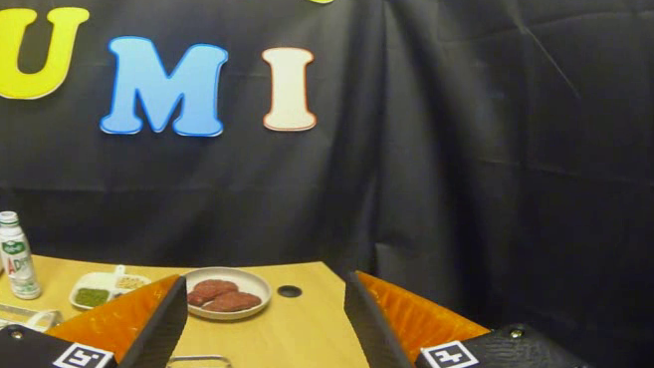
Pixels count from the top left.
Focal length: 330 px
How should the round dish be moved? Keep it level so nothing slides off.
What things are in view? A bottle, a divided dish with food, a round dish with reddish-brown patties, a wooden table, metal wire pieces, colorful letters on a dark curtain, and two orange and black gripper fingers.
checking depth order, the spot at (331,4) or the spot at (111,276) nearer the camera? The spot at (111,276).
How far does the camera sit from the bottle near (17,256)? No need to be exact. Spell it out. Thirty-four centimetres.
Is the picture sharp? It is somewhat soft and grainy, but the main objects are still recognizable.
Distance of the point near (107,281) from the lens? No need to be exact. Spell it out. Fifty-three centimetres.
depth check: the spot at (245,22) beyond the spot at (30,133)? Yes.
